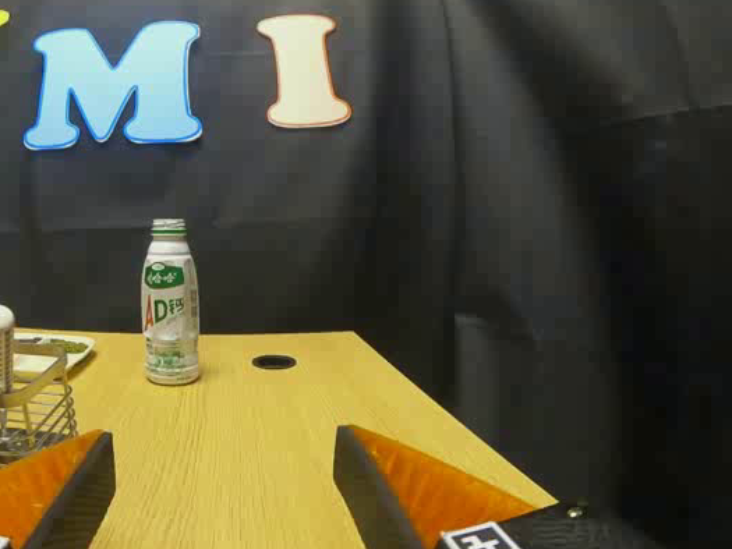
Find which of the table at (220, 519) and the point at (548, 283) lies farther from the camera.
the point at (548, 283)

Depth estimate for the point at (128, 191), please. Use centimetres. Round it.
72 cm

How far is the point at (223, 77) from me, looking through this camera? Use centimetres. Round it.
76 cm

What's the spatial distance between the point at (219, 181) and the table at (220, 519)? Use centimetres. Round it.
68 cm

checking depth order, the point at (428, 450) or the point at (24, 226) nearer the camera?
the point at (428, 450)

